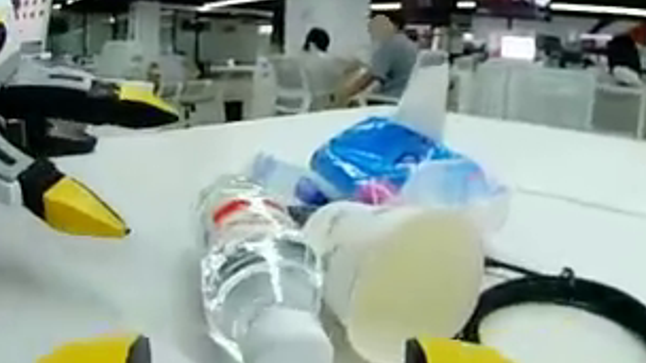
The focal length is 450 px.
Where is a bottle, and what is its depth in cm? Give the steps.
Location: (258, 270)
Endpoints: (201, 294), (319, 276)
Apparent span = √((319 − 201)² + (294 − 276)²) = 119 px
True span ≈ 5.3 cm
Distance = focal length × true span / apparent span = 450 × 5.3 / 119 = 20.0 cm
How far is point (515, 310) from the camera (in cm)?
21.6
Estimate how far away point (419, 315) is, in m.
0.18
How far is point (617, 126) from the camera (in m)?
1.91
